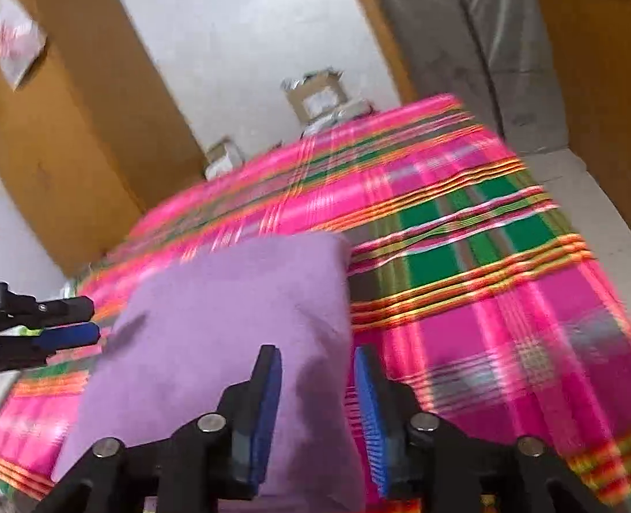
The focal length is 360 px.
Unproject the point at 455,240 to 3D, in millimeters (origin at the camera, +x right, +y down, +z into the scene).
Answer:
(109, -13, 260)

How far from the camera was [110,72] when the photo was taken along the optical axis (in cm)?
111.8

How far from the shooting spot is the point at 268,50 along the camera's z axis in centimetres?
131.1

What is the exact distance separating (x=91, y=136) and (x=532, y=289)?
134.5 cm

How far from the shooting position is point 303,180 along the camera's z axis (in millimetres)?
518

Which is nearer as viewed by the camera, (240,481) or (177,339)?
(240,481)

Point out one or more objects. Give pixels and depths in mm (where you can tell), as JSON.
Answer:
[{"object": "open wooden door", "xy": [605, 46]}, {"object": "bed cover", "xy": [495, 318], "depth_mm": 187}, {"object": "wooden wardrobe", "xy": [52, 109], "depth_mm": 978}, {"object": "purple cloth", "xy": [231, 318], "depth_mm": 214}]

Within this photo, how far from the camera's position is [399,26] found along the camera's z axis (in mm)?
1366

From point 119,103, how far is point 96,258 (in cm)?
69.8

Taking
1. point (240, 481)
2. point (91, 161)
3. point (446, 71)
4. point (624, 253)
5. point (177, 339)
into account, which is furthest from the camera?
point (446, 71)

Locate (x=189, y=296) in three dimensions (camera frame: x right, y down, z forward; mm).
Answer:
(-94, 30, 253)

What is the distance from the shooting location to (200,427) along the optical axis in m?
0.075

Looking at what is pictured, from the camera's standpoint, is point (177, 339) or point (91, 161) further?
point (91, 161)

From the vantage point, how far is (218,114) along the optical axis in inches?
60.10

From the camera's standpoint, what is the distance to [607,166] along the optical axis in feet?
3.420

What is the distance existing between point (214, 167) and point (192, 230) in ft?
3.610

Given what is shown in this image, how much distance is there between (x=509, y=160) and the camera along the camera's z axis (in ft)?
1.046

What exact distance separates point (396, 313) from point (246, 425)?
16.6cm
